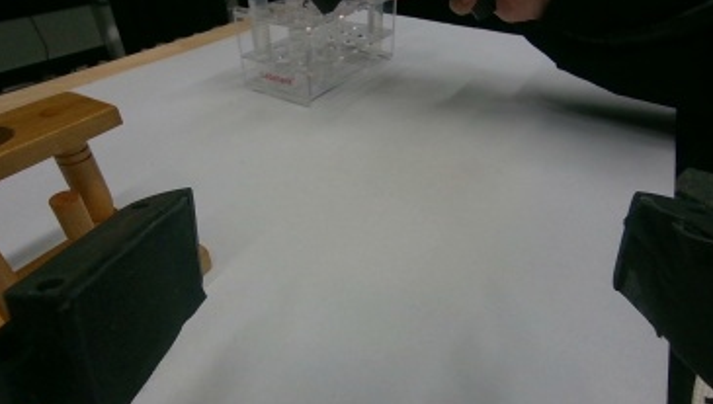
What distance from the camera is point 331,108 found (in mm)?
378

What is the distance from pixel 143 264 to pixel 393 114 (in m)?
0.320

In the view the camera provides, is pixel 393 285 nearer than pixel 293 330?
No

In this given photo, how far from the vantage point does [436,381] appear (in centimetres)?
17.6

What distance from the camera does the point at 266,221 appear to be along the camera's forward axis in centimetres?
25.6

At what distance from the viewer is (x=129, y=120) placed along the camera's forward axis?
1.183 ft

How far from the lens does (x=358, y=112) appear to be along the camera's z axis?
1.226 ft

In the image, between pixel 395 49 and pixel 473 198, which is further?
pixel 395 49

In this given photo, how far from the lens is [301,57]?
37.3cm

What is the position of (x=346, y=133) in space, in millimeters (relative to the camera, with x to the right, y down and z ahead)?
(-8, -55, 342)

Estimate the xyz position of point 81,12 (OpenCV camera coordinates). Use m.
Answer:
(-1.009, -0.695, 1.550)

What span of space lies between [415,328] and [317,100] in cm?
25.7

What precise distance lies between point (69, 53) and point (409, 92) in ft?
5.510

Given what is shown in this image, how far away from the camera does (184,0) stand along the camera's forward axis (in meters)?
2.319

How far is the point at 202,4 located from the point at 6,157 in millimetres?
2634

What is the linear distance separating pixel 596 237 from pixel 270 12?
312mm

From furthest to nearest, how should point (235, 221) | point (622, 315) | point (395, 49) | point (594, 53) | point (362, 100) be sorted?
point (395, 49), point (362, 100), point (594, 53), point (235, 221), point (622, 315)

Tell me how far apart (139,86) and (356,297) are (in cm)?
33.5

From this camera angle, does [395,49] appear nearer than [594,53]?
No

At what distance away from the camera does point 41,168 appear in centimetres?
30.1

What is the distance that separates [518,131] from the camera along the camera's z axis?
1.133 feet

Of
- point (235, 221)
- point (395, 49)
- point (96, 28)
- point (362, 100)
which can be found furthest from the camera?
point (96, 28)

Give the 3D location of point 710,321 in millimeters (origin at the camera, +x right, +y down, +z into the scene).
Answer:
(56, 19, 65)
